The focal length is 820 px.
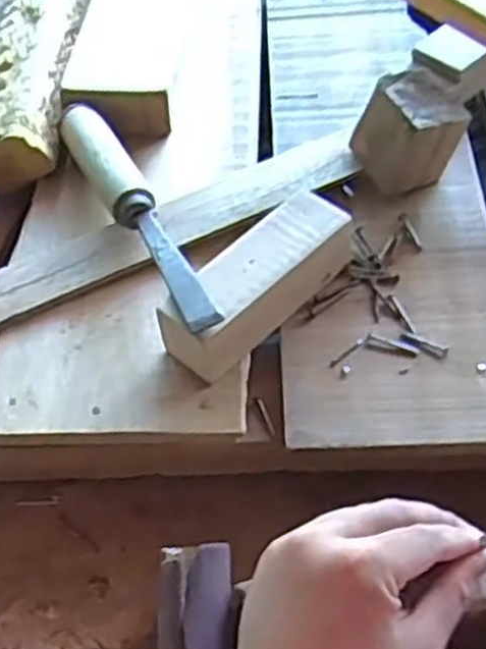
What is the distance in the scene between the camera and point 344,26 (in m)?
0.65

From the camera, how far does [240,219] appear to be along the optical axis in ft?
1.70

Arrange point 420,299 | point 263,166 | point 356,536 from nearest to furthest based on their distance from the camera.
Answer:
point 356,536 → point 420,299 → point 263,166

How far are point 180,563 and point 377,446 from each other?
0.12 m

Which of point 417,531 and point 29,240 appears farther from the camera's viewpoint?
point 29,240

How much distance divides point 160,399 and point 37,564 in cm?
11.5

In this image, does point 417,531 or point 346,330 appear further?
point 346,330

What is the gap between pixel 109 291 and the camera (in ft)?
1.60

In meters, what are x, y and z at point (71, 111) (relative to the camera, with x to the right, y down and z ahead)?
(-0.114, -0.140, 0.555)

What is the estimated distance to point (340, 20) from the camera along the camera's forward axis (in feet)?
2.16

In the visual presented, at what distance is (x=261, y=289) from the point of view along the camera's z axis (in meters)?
0.44

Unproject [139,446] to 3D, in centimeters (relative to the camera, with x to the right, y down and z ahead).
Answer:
(-5.6, 6.6, 43.5)

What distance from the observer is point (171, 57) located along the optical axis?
1.945 feet

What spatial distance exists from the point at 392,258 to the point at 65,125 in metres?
0.23

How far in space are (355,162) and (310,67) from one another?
4.82 inches

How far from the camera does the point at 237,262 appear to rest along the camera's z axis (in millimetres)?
451

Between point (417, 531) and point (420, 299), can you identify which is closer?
point (417, 531)

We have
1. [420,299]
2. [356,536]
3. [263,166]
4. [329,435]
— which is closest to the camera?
[356,536]

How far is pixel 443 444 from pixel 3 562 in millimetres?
247

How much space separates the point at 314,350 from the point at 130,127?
22.3 centimetres

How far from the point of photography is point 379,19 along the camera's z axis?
651 mm

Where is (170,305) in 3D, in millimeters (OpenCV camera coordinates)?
(-38, -10, 432)

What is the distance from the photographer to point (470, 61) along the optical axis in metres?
0.55
